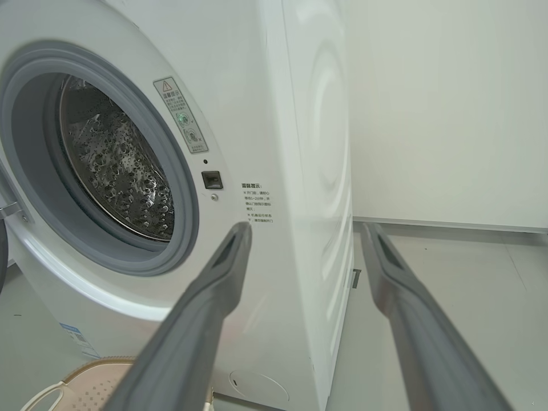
Question: Am I right that point x=43, y=274 is closer to the camera than point x=152, y=95, or not? Write 1 for yes and 0 for no.
Answer: 0

Question: Compare the depth of point x=416, y=301 and point x=262, y=271; which is closer to the camera?
Answer: Point x=416, y=301

Question: Report the point-to-point distance between point x=262, y=271 and point x=43, y=274.
Answer: 46.6 cm

Question: Point x=416, y=301 to point x=531, y=275, how far?
Answer: 92.6 cm

Question: I'm trying to tell which is farther from the camera, point x=531, y=275 or point x=56, y=190.
Answer: Point x=531, y=275

Question: Work out how far point x=25, y=126 is from the camera's viewpoint.
Answer: 42.7 cm

